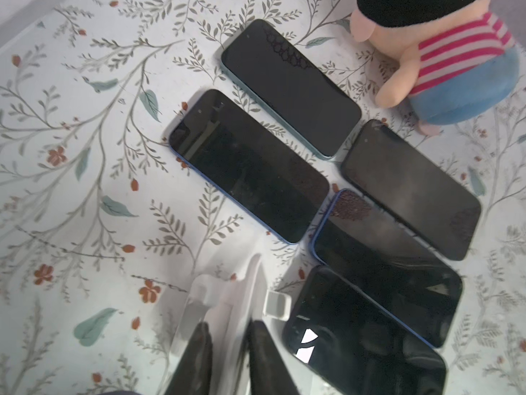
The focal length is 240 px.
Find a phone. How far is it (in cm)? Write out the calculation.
Position in the image: (264, 65)
Opposite edges: (235, 38), (346, 138)
Size in pixels = sqrt((346 - 235)**2 + (138 - 38)**2) = 149 px
Actual size ~ 14.5 cm
Distance = focal length * actual size / size in pixels = 240 * 14.5 / 149 = 23.4 cm
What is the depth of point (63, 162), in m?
0.21
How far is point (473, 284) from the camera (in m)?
0.24
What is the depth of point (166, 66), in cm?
23.8
